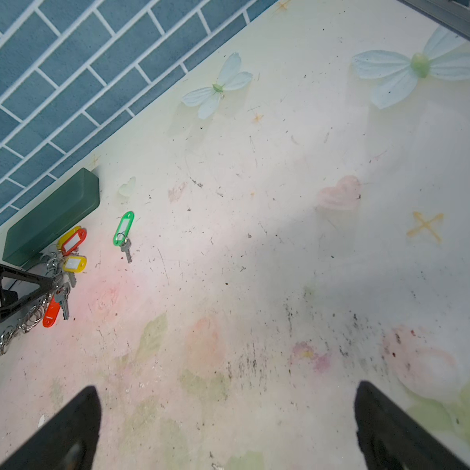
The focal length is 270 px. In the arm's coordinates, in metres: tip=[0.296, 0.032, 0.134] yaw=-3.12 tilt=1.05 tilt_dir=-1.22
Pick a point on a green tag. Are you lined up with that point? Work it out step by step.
Green tag: pixel (121, 234)
Spot straight below the gripper: (306, 397)
Gap right in the picture ≈ -0.216 m
Gap up in the picture ≈ 0.184 m
Picture right, in the arm's axes = (cos(yaw), sin(yaw)) = (cos(-3.12), sin(-3.12)) = (-1.000, -0.022)
Picture up, in the arm's axes = (-sin(yaw), cos(yaw)) = (0.022, -1.000)
Move = gap right × picture right + gap up × picture up = -0.216 × (-1.000, -0.022) + 0.184 × (0.022, -1.000) = (0.220, -0.179) m
New position = tip + move = (0.296, 0.032) + (0.220, -0.179) = (0.516, -0.147) m
Length of the move = √(0.220² + (-0.179)²) = 0.284 m
Lined up (within 0.02 m)? 0.284 ≥ 0.02, so no
